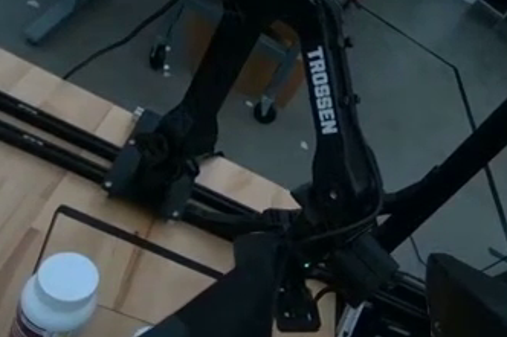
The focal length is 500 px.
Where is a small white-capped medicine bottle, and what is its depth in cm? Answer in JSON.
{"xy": [58, 298], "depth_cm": 42.7}
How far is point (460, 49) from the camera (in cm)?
576.1
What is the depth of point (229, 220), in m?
0.797
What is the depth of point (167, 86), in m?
2.485
